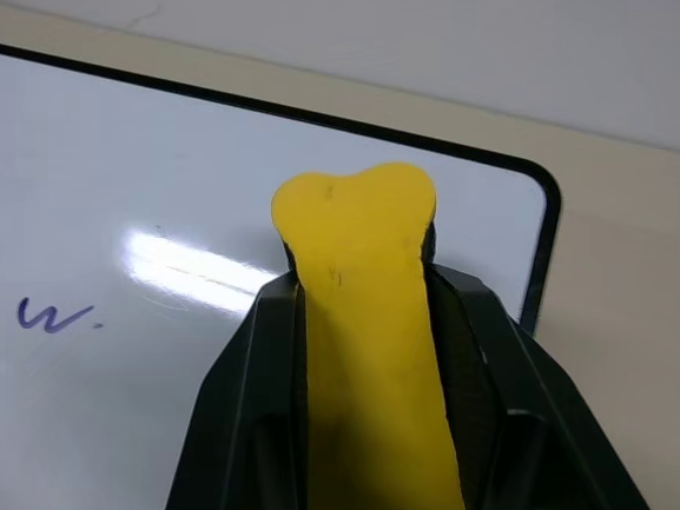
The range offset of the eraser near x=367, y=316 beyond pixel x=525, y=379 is 2.3 centimetres.
